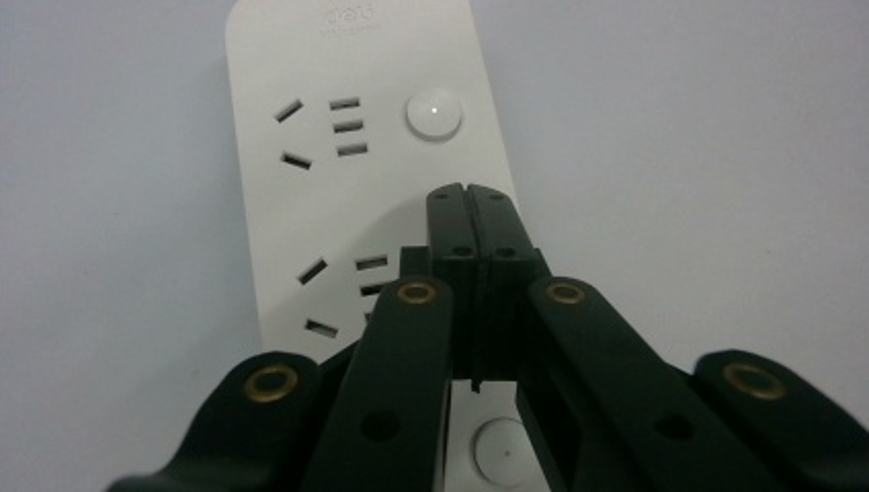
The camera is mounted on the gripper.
Query: Is the width of the round button larger than 3 centimeters?
1) No
2) Yes
Result: 1) No
Query: The round button located at column 437, row 113 needs to end up where the white power strip located at column 359, row 154 is; how far left/right, up/down and forward/back should it go by the camera's axes?
1) 2.1 centimeters to the right; 1.1 centimeters down; 0.2 centimeters back
2) 2.1 centimeters to the left; 1.1 centimeters down; 0.2 centimeters back
Result: 2) 2.1 centimeters to the left; 1.1 centimeters down; 0.2 centimeters back
